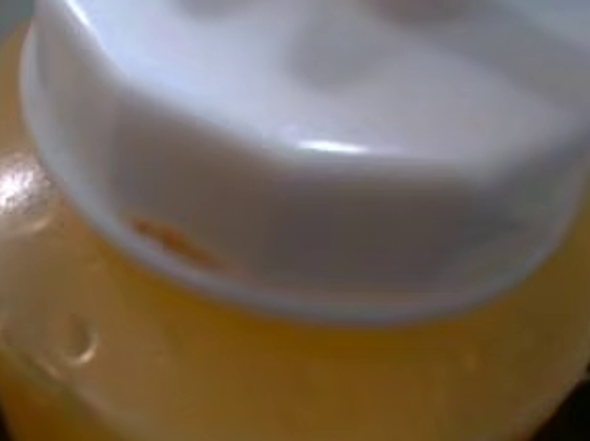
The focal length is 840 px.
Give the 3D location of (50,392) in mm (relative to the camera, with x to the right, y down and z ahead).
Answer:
(-17, 12, 56)

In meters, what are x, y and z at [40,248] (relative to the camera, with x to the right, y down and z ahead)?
(-0.018, 0.002, 0.058)

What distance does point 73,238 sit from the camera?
5.8 cm

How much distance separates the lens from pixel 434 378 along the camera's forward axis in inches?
2.40

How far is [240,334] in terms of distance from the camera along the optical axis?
5.7 centimetres

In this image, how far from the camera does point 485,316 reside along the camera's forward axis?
6.4 centimetres

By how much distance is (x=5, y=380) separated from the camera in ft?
0.191

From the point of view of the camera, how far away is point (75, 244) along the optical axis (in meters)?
0.057

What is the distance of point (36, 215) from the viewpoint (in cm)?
5.8

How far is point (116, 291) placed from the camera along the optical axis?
57mm

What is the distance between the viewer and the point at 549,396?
0.211 ft
